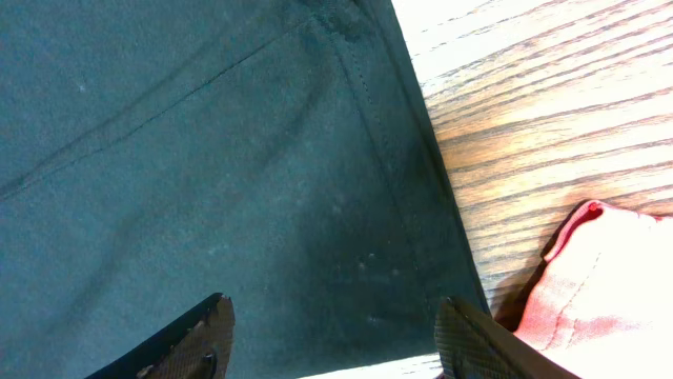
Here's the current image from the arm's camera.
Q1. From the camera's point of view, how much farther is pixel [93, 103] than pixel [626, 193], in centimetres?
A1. 3.0

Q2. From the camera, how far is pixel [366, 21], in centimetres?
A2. 12.9

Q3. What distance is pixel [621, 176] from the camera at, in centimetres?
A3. 12.6

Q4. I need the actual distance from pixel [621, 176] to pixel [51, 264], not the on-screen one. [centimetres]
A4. 27.1

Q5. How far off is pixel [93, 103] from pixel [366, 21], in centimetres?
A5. 13.0

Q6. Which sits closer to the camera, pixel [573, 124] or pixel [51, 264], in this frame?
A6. pixel [573, 124]

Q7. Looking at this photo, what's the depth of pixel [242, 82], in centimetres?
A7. 14.3

